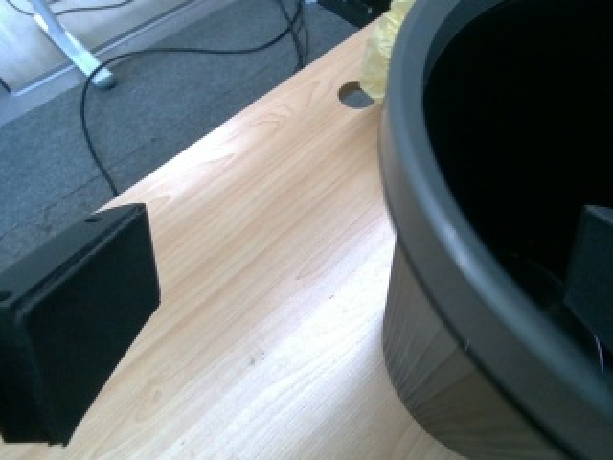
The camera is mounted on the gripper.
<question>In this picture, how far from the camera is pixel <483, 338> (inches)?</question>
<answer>4.1</answer>
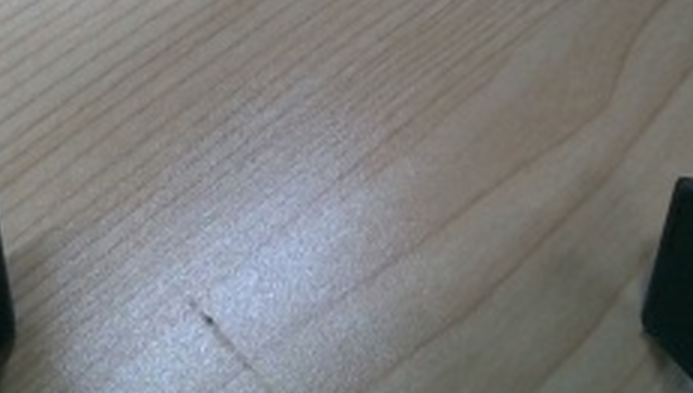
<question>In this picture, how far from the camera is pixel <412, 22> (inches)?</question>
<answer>4.7</answer>
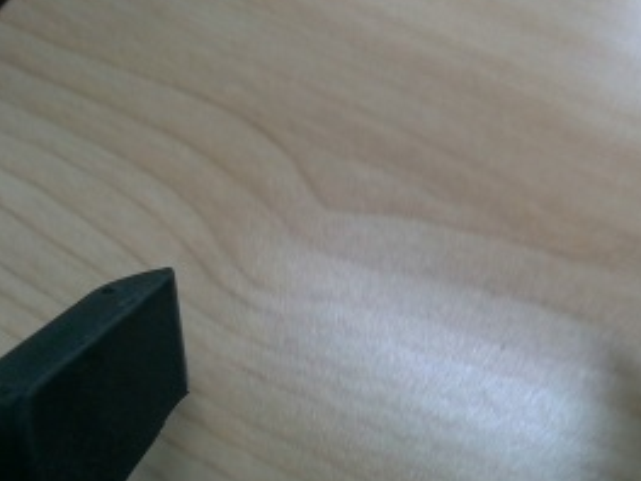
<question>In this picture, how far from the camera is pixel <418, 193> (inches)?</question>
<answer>4.9</answer>
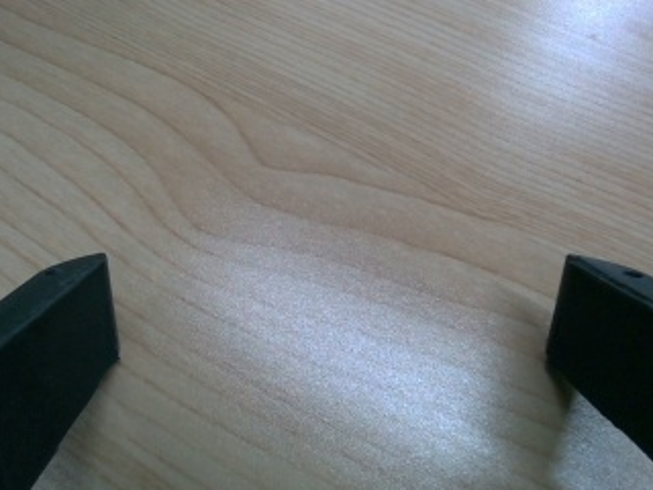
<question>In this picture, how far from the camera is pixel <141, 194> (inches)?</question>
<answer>4.4</answer>
